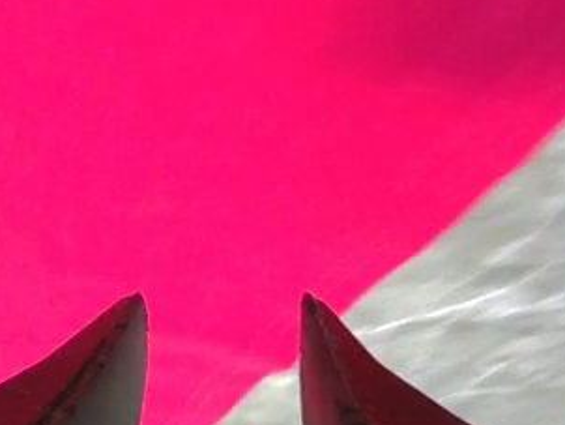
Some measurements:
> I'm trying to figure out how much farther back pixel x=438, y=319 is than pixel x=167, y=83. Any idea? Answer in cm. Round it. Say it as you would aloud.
Ten centimetres.
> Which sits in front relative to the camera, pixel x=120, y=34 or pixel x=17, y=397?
Pixel x=17, y=397.
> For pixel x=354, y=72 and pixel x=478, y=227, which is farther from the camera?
Pixel x=478, y=227.
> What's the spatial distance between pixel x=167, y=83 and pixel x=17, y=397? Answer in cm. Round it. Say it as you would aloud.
Twelve centimetres.
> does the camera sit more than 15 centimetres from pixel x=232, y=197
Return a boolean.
True
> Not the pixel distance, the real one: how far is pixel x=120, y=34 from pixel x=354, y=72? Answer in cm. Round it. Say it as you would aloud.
Six centimetres.
